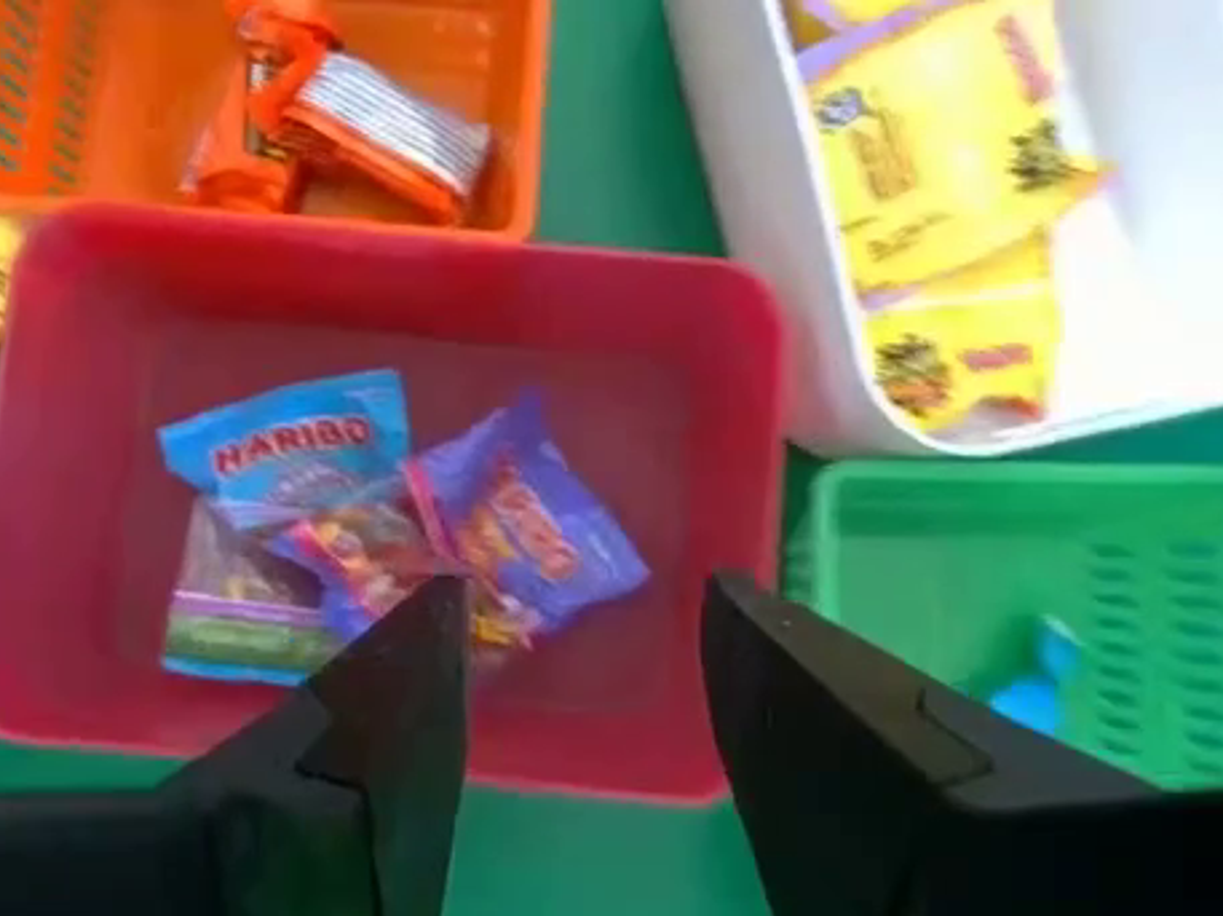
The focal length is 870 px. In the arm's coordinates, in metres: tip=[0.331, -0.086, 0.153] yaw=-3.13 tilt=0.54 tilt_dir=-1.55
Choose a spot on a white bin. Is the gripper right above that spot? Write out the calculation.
White bin: at (1208, 255)
Spot straight below the gripper: (532, 634)
Gap right in the image ≈ 0.186 m
Gap up in the image ≈ 0.104 m
Image right, in the arm's axes = (cos(yaw), sin(yaw)) = (cos(-3.13), sin(-3.13)) = (-1.000, -0.012)
Image up, in the arm's axes = (-sin(yaw), cos(yaw)) = (0.012, -1.000)
Move = gap right × image right + gap up × image up = 0.186 × (-1.000, -0.012) + 0.104 × (0.012, -1.000) = (-0.185, -0.106) m
Target = tip + move = (0.331, -0.086) + (-0.185, -0.106) = (0.146, -0.192) m
Length of the move = √((-0.185)² + (-0.106)²) = 0.213 m
Lined up (within 0.02 m)? 0.213 ≥ 0.02, so no
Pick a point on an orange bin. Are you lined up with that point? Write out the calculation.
Orange bin: at (84, 79)
Spot straight below the gripper: (532, 634)
Gap right in the image ≈ -0.137 m
Gap up in the image ≈ 0.167 m
Image right, in the arm's axes = (cos(yaw), sin(yaw)) = (cos(-3.13), sin(-3.13)) = (-1.000, -0.012)
Image up, in the arm's axes = (-sin(yaw), cos(yaw)) = (0.012, -1.000)
Move = gap right × image right + gap up × image up = -0.137 × (-1.000, -0.012) + 0.167 × (0.012, -1.000) = (0.139, -0.165) m
Target = tip + move = (0.331, -0.086) + (0.139, -0.165) = (0.470, -0.251) m
Length of the move = √(0.139² + (-0.165)²) = 0.216 m
Lined up (within 0.02 m)? 0.216 ≥ 0.02, so no
